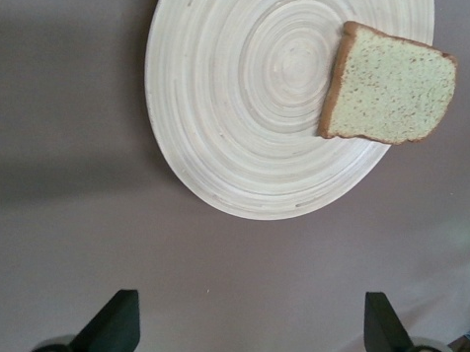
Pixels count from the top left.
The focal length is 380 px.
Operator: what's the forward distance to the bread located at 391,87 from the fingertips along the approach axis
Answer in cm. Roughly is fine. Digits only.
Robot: 24
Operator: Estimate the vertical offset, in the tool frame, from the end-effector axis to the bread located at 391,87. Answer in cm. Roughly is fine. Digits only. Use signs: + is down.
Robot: -11
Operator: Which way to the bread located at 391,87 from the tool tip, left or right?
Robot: right
